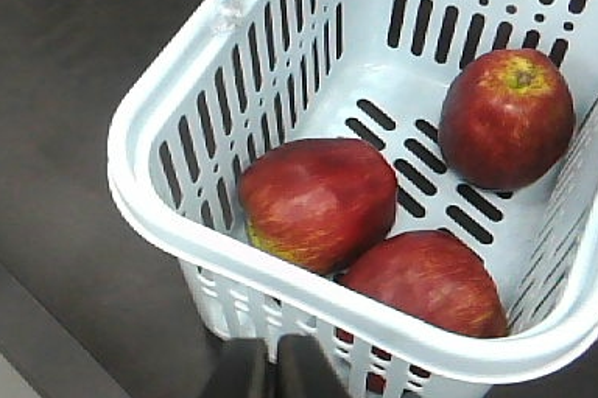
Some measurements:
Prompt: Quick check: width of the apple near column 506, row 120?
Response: 7.5 cm

